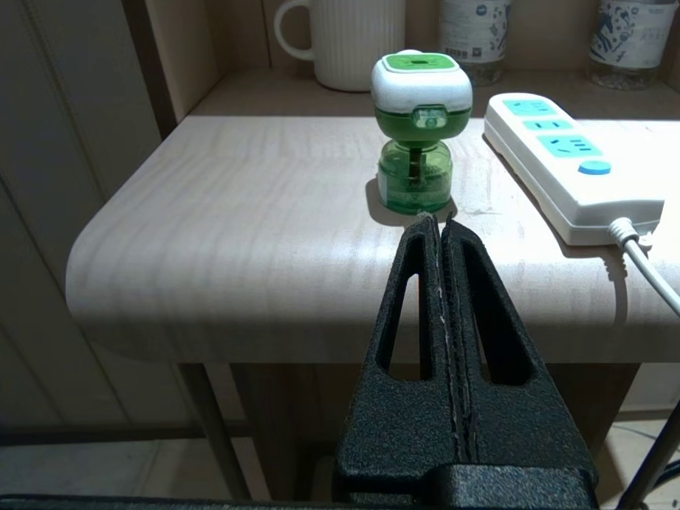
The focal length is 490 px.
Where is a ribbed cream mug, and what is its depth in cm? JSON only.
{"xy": [355, 7], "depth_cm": 42.4}
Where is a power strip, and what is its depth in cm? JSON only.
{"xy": [578, 178], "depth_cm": 26.8}
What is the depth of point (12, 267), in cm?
77.1
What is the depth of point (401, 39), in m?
0.467
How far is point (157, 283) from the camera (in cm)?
26.0
